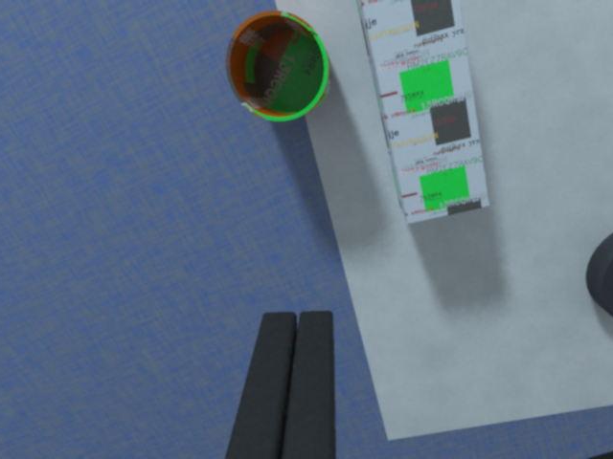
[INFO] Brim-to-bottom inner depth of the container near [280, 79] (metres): 0.060
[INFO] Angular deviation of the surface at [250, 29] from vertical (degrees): 1
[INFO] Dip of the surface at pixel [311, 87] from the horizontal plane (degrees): 0
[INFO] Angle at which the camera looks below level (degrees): 70
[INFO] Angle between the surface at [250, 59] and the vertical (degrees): 2
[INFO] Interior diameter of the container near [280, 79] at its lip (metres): 0.058
